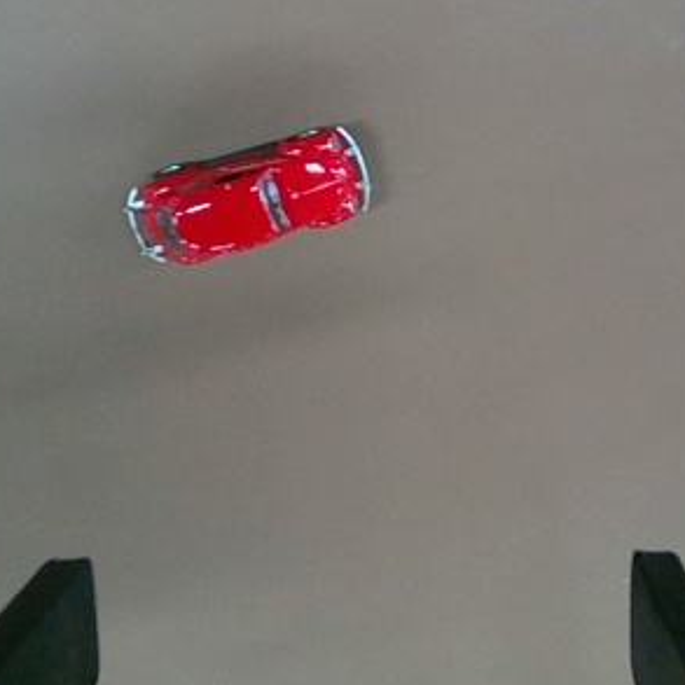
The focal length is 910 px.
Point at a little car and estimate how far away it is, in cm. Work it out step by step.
Position in the image: (251, 195)
Opposite edges: (133, 228), (368, 168)
Span in pixels = sqrt((368 - 133)^2 + (228 - 168)^2) = 243 px
Real span: about 12.0 cm
Distance = focal length * real span / span in pixels = 910 * 12.0 / 243 = 44.9 cm
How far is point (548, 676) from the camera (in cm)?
56.6
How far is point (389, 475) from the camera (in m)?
0.51
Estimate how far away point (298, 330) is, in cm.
47.8
